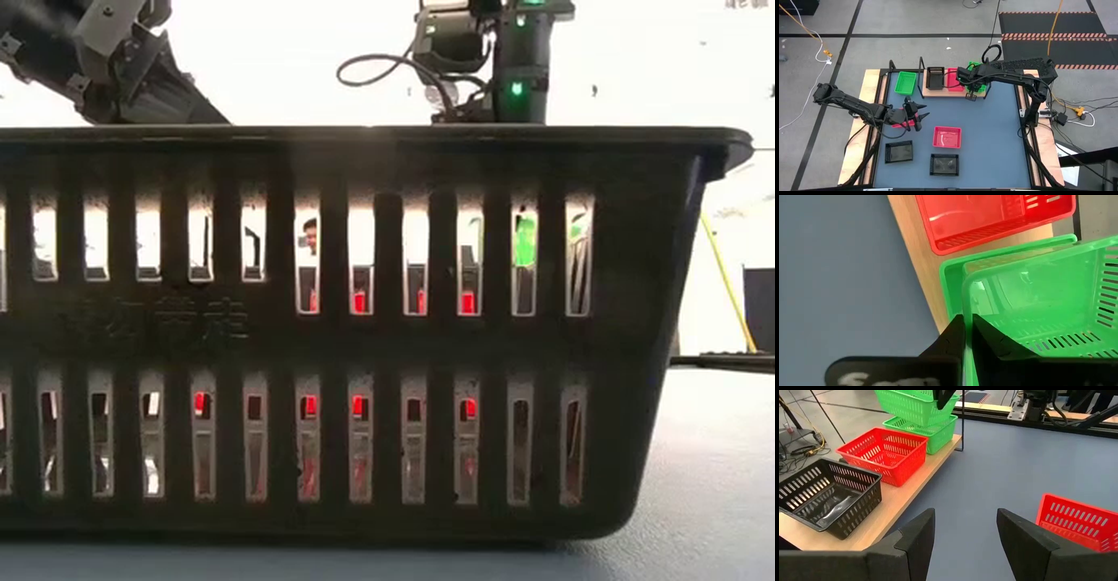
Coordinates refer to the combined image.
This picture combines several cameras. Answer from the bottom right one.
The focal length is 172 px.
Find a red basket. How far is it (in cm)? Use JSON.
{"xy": [882, 452], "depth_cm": 41.8}
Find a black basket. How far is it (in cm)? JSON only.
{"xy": [829, 496], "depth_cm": 32.4}
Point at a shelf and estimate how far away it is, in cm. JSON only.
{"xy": [890, 514], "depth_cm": 28.2}
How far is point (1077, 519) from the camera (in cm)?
27.3
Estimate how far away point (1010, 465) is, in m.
0.434
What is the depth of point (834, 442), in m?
2.485
